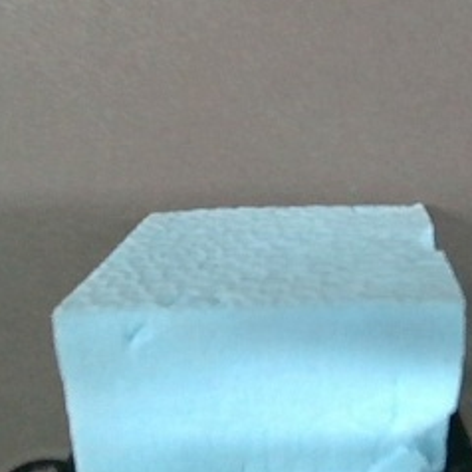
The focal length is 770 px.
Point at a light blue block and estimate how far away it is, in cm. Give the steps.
Position in the image: (260, 357)
Edges: (68, 413), (451, 413)
Size in the image = 451 - 68 = 383 px
Actual size: about 5.7 cm
Depth = focal length * actual size / size in the image = 770 * 5.7 / 383 = 11.5 cm
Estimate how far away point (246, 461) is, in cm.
11.4
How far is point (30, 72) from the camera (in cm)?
17.5
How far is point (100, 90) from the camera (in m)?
0.173
